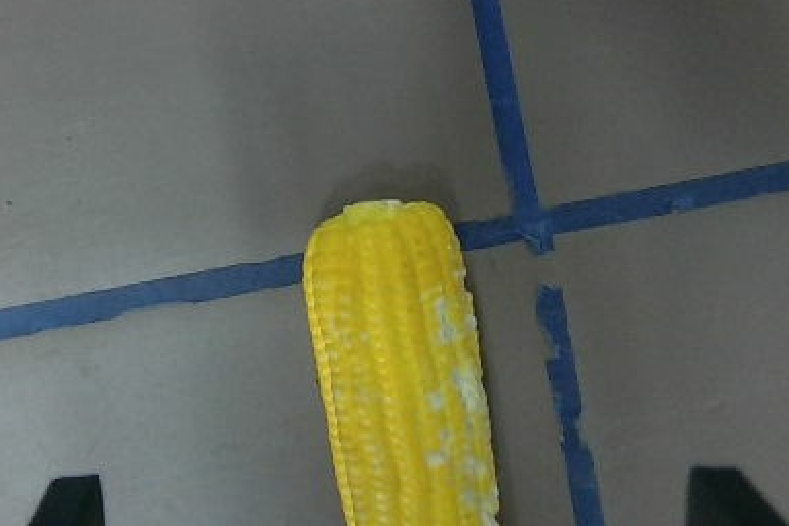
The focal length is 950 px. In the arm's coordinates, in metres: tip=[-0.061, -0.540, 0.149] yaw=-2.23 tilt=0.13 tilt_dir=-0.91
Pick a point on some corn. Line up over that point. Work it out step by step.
Corn: pixel (393, 323)
Where the gripper would land: (341, 352)
Offset right in the image ≈ 0.015 m
Offset up in the image ≈ 0.009 m
Image right, in the arm's axes = (cos(yaw), sin(yaw)) = (cos(-2.23), sin(-2.23)) = (-0.612, -0.790)
Image up, in the arm's axes = (-sin(yaw), cos(yaw)) = (0.790, -0.612)
Move = offset right * image right + offset up * image up = 0.015 * (-0.612, -0.790) + 0.009 * (0.790, -0.612) = (-0.002, -0.017) m
New position = tip + move = (-0.061, -0.540) + (-0.002, -0.017) = (-0.063, -0.557) m
Length of the move = sqrt((-0.002)^2 + (-0.017)^2) = 0.017 m
Lined up before the move (within 0.02 m)? 0.017 < 0.02, so yes
